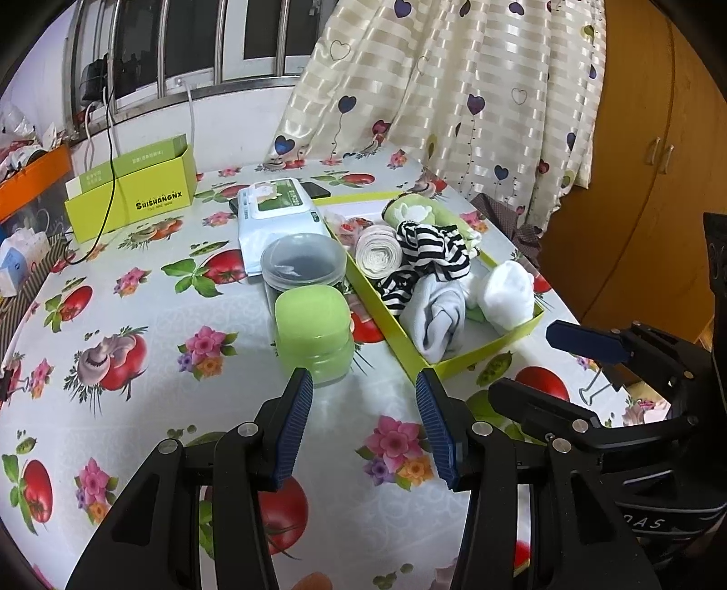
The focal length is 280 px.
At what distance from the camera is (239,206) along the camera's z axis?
11.22 inches

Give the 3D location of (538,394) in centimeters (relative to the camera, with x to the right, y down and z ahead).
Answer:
(7.4, 3.8, 9.6)

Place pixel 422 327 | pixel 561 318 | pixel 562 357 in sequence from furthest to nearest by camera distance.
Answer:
1. pixel 561 318
2. pixel 562 357
3. pixel 422 327

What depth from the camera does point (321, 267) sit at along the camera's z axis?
219mm

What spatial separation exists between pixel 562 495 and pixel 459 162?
0.870 metres

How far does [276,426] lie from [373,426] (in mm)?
119

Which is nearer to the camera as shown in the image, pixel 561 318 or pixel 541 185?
pixel 561 318

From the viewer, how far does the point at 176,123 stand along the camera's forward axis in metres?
0.422

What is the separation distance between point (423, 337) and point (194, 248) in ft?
1.006

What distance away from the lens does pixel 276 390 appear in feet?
0.643

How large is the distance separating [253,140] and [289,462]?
2.171 feet

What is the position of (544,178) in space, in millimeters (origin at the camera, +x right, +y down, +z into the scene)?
(600, -417, 706)

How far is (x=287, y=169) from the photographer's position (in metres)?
0.564

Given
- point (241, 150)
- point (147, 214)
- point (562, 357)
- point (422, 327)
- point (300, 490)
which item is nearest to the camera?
point (300, 490)

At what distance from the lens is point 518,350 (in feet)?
0.795

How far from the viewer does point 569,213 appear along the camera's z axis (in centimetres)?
75.2

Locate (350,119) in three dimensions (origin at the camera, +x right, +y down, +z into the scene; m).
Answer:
(-0.026, -0.419, 0.530)

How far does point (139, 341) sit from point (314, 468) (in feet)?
0.666

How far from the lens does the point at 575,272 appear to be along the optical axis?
796 millimetres

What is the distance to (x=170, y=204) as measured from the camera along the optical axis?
392 millimetres

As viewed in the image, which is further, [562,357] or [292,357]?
[562,357]

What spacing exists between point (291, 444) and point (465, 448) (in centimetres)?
5.6

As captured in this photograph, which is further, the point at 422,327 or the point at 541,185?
the point at 541,185
